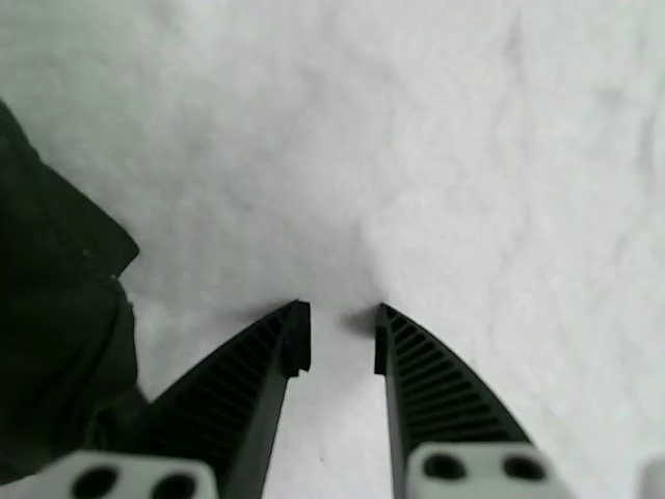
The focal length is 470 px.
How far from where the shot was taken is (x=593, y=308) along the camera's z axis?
153 millimetres

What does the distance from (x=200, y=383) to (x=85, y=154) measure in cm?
7.0

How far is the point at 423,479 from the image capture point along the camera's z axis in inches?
2.83

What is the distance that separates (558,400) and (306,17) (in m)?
0.147

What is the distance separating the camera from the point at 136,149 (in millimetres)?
124

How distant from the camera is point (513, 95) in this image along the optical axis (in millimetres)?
129

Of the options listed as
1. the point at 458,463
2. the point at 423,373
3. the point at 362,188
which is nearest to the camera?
the point at 458,463

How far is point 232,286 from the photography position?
14.0 centimetres

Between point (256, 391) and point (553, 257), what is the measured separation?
0.101 metres

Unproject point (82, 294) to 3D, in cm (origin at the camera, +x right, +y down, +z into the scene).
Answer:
(-5.8, 1.0, 10.9)

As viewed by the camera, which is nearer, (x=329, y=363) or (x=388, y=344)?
(x=388, y=344)

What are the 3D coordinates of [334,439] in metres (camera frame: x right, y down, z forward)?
(0.001, 0.064, 0.159)

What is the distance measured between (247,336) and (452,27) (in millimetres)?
94

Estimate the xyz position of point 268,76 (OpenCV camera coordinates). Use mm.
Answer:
(-16, -45, 121)

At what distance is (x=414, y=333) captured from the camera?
0.115 metres

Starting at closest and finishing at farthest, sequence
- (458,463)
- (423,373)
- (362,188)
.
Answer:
(458,463) → (423,373) → (362,188)

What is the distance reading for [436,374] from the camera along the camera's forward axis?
3.93 inches

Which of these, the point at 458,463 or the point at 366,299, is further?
the point at 366,299

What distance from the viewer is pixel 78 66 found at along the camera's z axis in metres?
0.117

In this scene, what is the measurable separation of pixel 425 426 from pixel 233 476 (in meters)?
0.035

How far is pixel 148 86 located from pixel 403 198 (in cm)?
7.4

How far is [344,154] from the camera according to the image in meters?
0.129

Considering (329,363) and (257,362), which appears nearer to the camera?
(257,362)
